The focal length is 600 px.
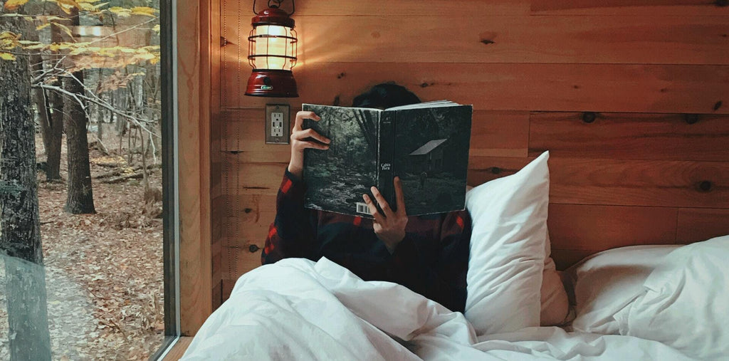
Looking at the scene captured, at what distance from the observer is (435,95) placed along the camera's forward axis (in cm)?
173

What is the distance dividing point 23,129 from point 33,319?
1.09 ft

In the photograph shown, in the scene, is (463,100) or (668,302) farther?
(463,100)

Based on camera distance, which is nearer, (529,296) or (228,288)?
(529,296)

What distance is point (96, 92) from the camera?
1.29m

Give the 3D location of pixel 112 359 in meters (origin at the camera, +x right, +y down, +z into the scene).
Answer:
(-0.59, 0.42, 1.40)

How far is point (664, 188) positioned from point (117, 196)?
4.76ft

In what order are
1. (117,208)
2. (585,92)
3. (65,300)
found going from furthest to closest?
(585,92) > (117,208) > (65,300)

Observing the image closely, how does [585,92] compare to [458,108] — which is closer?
[458,108]

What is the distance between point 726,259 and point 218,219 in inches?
52.3

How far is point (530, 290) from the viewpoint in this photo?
1323mm

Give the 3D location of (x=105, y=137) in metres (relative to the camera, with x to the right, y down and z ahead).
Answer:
(-0.57, -0.10, 1.33)

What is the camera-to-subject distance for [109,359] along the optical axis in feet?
4.54

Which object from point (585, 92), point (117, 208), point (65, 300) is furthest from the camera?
point (585, 92)

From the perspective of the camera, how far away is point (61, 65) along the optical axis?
112 cm

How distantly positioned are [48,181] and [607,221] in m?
1.42

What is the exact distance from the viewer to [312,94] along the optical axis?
1753mm

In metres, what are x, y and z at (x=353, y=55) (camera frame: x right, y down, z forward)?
(-0.03, -0.36, 1.73)

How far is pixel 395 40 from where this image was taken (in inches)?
67.6

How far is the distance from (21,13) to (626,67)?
1.45 m

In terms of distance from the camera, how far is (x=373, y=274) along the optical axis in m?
1.47

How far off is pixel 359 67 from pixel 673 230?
101cm

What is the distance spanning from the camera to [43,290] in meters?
1.08
